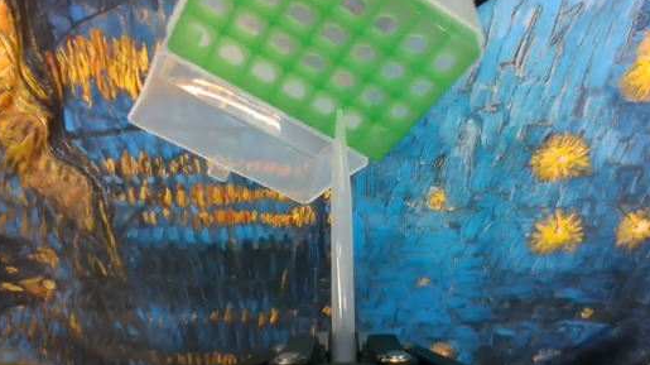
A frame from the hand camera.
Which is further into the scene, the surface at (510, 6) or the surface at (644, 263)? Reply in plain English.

As for the surface at (510, 6) and the surface at (644, 263), the farther away is the surface at (644, 263).

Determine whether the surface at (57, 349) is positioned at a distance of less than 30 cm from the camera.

no

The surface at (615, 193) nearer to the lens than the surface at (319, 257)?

yes

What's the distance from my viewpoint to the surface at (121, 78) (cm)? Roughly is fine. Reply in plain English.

In camera coordinates, the surface at (121, 78) has a depth of 45 cm.

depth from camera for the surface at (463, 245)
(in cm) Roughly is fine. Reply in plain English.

The range from the camera to the surface at (463, 245) is 55 cm.

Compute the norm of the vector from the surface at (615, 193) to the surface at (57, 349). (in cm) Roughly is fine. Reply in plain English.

A straight line from the surface at (615, 193) to the surface at (57, 349) would be 68 cm long.

